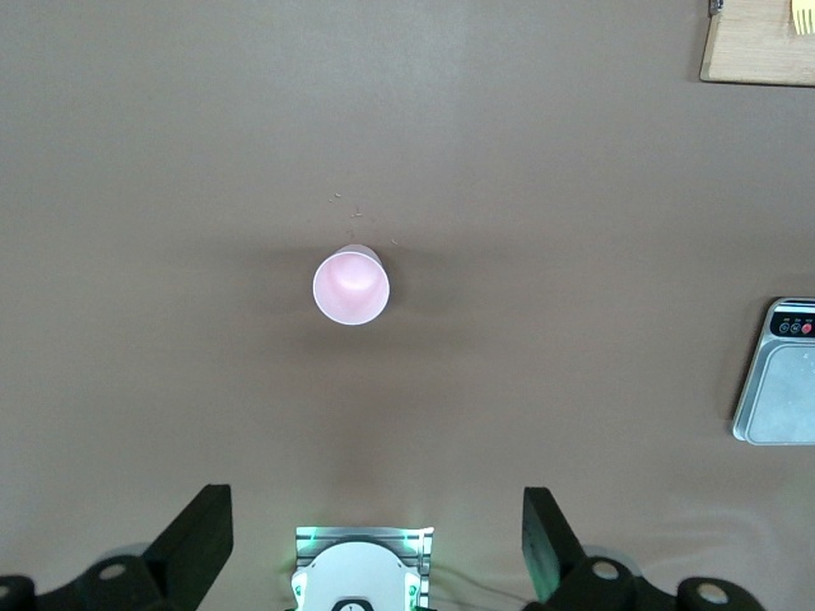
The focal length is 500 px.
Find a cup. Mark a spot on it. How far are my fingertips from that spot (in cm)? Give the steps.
Where the fingertips would meet: at (380, 497), depth ≈ 16.4 cm
Cup: at (350, 285), depth ≈ 54.9 cm
Ahead = object depth - fingertip depth = 54.9 - 16.4 = 38.5 cm
Right of the fingertips ≈ -5.7 cm
Down from the fingertips ≈ -9.0 cm
Total distance = √(ahead² + right² + down²) = √(38.5² + (-5.7)² + (-9.0)²) = 39.9 cm
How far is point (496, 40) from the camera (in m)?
0.494
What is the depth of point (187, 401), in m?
0.621
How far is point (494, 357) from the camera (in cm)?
62.1
